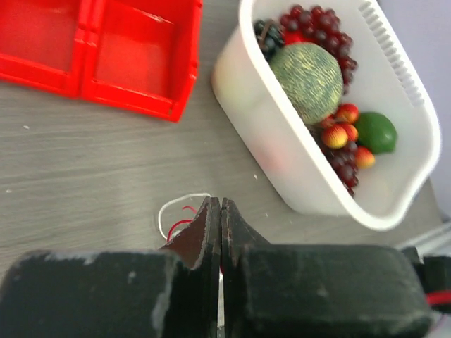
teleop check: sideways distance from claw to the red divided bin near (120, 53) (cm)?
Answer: left: 13.7 cm
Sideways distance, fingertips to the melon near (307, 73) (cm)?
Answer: right: 11.4 cm
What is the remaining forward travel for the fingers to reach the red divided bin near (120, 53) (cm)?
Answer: ~27.8 cm
